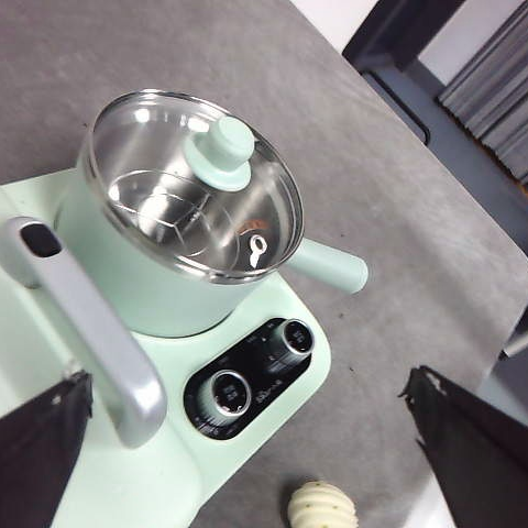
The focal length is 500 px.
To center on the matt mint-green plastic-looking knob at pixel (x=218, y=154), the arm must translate left.
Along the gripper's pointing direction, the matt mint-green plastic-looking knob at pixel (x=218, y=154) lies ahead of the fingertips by 205 millimetres.
